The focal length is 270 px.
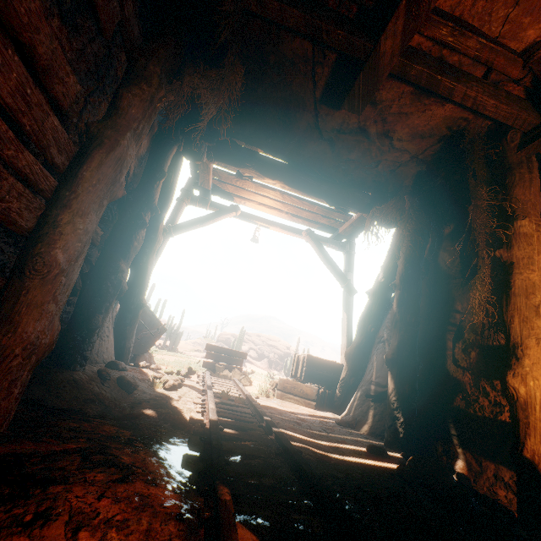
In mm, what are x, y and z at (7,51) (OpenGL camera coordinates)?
(-1273, 1056, -1308)

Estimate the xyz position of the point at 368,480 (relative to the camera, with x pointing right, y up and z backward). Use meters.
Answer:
(0.87, -1.87, -2.40)

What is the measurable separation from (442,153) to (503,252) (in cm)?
195

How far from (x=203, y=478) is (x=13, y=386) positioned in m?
1.30

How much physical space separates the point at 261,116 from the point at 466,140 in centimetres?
287

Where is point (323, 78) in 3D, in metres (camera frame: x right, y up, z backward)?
(0.67, 2.45, -3.44)

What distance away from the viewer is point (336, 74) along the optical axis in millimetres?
3359

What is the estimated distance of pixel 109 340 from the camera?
439 cm

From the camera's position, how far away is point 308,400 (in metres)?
5.72

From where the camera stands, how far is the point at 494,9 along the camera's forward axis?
2527 mm

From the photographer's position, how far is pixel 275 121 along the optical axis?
4.18m

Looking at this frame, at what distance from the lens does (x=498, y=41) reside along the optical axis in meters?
2.70

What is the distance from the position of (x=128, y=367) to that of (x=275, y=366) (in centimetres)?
3061

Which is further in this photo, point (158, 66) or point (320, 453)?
point (320, 453)

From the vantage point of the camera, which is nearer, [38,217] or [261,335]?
[38,217]

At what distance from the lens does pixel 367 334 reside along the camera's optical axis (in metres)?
5.74

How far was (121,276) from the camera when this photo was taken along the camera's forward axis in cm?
371

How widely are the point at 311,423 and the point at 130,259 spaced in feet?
12.5

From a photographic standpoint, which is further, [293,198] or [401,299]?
[293,198]

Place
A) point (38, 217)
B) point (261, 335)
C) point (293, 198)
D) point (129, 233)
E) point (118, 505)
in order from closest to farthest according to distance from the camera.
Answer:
1. point (118, 505)
2. point (38, 217)
3. point (129, 233)
4. point (293, 198)
5. point (261, 335)

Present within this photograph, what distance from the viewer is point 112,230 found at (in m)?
3.80

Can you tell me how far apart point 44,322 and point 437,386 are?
4845 millimetres

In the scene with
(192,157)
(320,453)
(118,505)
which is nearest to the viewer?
(118,505)
